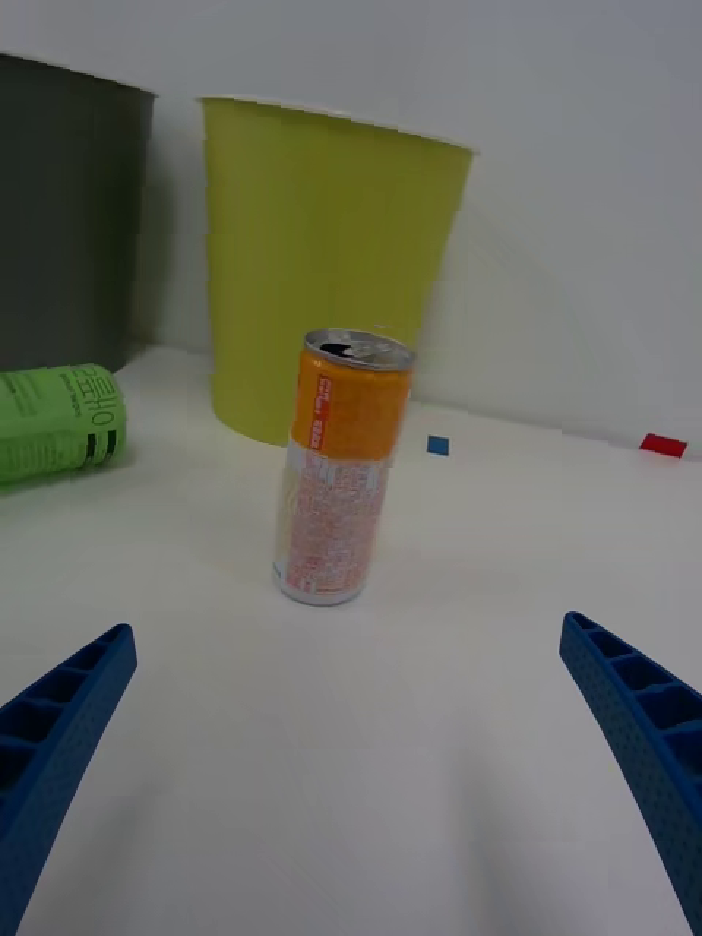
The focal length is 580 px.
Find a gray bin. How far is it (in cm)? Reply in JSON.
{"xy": [66, 236], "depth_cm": 42.3}
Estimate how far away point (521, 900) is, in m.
0.192
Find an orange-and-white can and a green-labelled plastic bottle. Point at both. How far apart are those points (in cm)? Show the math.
Orange-and-white can: at (341, 468), depth ≈ 25.8 cm
Green-labelled plastic bottle: at (56, 421), depth ≈ 32.8 cm
Difference in the image plane ≈ 16.7 cm
Depth difference = 32.8 - 25.8 = 7.0 cm
Total distance = sqrt(difference in the image plane^2 + depth difference^2) = sqrt(16.7^2 + 7.0^2) = 18.1 cm
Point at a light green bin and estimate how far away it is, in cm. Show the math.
Pixel: (313, 280)
Edges: (279, 446), (339, 117)
Apparent span = sqrt((339 - 279)^2 + (446 - 117)^2) = 334 px
Physical span ≈ 22.6 cm
Distance from the camera = focal length * physical span / apparent span = 580 * 22.6 / 334 = 39.2 cm
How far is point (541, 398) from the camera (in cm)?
59.5
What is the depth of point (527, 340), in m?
0.569
